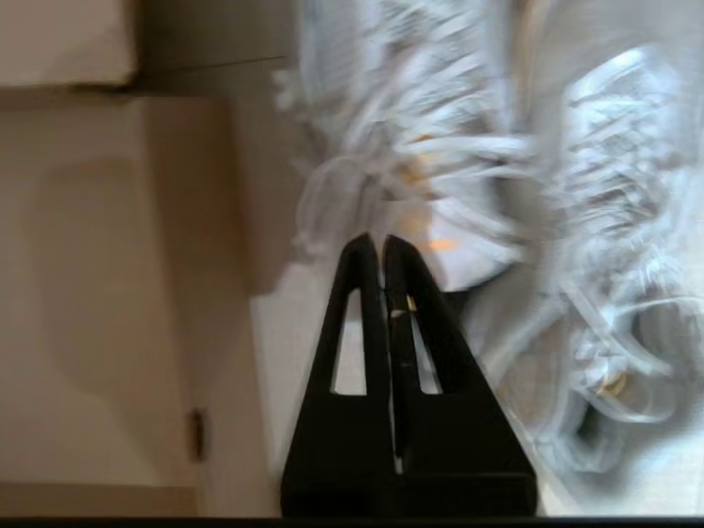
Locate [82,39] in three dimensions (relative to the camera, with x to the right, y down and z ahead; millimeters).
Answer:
(-92, -77, 160)

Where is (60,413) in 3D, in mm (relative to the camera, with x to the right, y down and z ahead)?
(-227, 117, 363)

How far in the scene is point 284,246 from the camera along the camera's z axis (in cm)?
29.7

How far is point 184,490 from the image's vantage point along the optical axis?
1.252 ft

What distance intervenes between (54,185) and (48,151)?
2.1cm

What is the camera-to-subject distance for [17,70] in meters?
0.162

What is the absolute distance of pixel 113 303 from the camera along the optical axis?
328 mm

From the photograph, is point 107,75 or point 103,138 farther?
point 103,138

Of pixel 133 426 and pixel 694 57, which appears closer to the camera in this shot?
pixel 694 57

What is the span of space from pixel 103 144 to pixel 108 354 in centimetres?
15.2

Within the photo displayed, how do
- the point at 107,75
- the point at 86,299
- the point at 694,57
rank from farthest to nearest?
the point at 86,299 > the point at 694,57 > the point at 107,75

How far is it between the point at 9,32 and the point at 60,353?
25.4 cm

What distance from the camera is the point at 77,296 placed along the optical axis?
0.327 m

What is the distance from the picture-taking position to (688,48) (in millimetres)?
234

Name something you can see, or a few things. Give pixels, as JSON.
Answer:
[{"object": "shoes", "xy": [440, 153]}]

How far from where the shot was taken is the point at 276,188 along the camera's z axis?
28.3 centimetres

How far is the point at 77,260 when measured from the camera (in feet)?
1.041

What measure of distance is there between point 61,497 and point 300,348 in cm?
24.7
